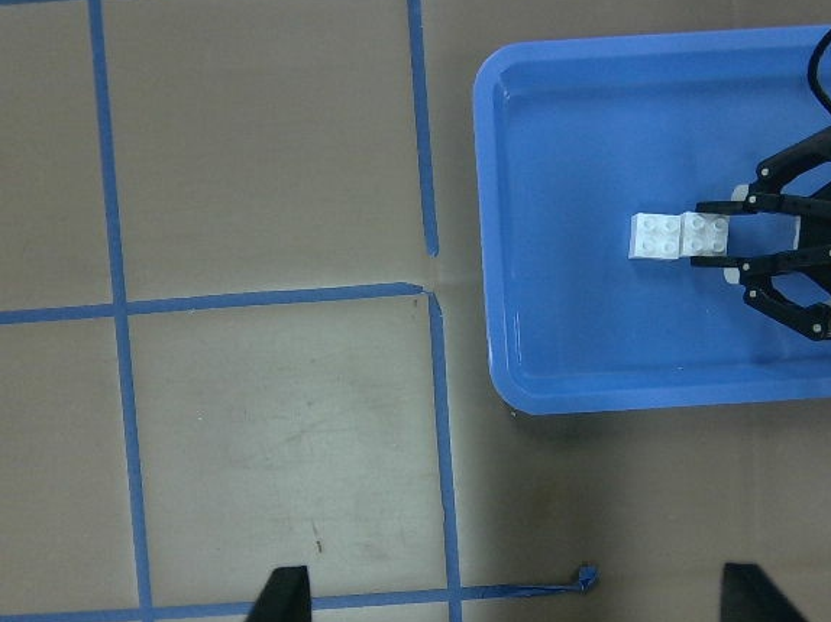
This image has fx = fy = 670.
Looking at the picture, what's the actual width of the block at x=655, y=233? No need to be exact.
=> around 3 centimetres
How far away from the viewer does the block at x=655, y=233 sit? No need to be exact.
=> around 49 centimetres
